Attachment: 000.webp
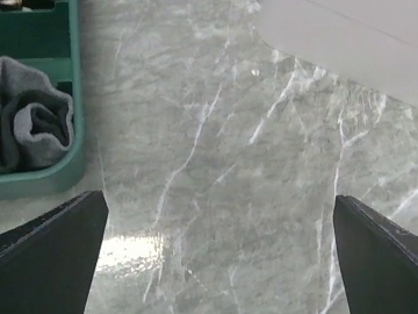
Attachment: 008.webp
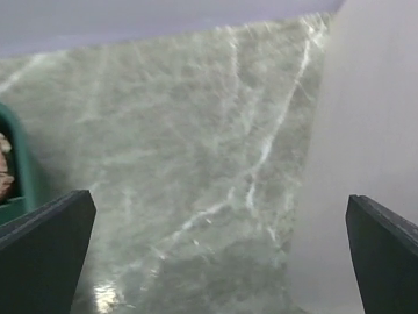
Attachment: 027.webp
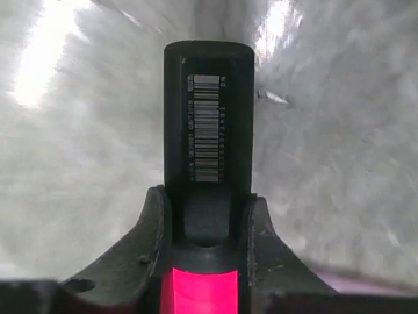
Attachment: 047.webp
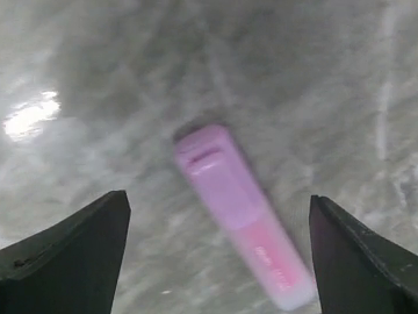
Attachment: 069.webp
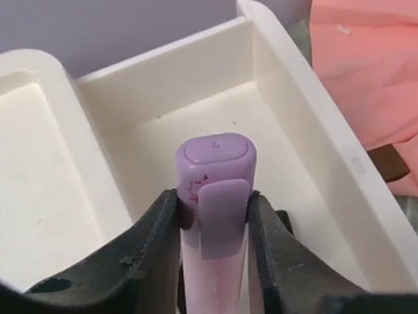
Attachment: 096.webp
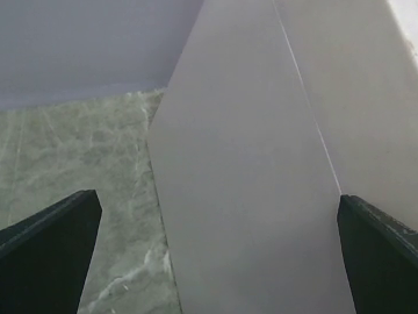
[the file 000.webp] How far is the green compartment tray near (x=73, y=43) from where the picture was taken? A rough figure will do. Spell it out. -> Twenty-nine centimetres
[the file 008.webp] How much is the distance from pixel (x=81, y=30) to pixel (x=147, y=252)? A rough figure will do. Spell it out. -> Nineteen centimetres
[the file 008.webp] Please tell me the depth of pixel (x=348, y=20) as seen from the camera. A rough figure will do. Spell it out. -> Thirty-five centimetres
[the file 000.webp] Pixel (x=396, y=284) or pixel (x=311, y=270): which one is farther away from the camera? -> Pixel (x=311, y=270)
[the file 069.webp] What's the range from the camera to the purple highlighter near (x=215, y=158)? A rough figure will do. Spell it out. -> Thirteen centimetres
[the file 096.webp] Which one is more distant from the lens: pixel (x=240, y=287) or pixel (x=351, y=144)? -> Pixel (x=240, y=287)
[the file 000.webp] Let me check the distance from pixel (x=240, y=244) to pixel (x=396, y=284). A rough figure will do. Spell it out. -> Twenty-seven centimetres
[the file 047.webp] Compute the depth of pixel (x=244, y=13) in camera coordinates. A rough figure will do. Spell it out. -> Sixteen centimetres
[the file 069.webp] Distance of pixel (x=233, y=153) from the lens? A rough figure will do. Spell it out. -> Thirteen centimetres
